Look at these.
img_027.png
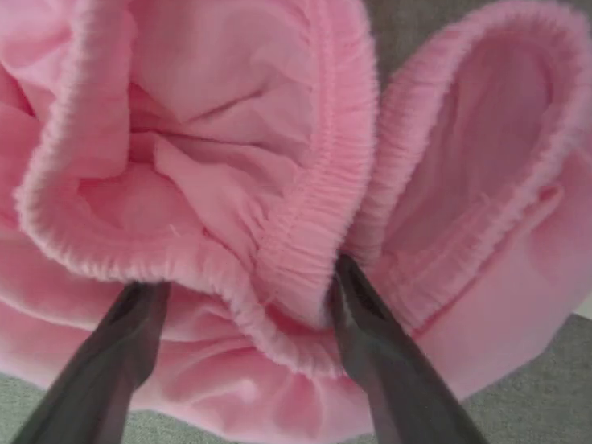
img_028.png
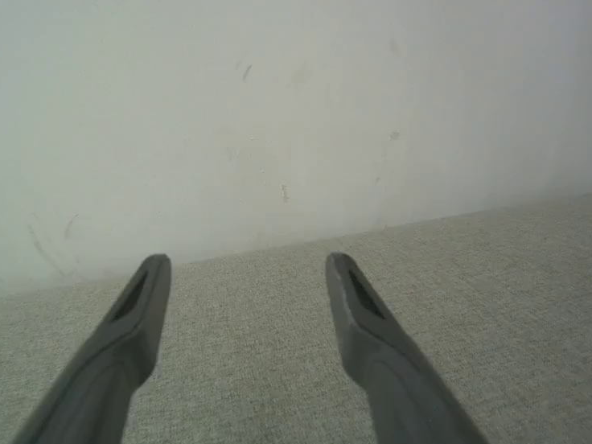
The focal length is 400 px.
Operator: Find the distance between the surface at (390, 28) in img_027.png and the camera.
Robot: 12.1cm.
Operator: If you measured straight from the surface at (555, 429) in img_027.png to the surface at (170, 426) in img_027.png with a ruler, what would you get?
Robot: 14.2cm.
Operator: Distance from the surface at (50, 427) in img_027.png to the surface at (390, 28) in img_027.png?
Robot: 12.9cm.
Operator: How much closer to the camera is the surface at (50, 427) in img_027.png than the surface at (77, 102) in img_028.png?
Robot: 26.5cm.
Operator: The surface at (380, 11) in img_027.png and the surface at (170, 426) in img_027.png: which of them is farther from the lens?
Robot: The surface at (170, 426) in img_027.png.
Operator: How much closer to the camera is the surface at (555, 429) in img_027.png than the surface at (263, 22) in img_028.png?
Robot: 19.4cm.
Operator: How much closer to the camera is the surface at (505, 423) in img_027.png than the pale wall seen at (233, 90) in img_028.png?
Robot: 21.3cm.
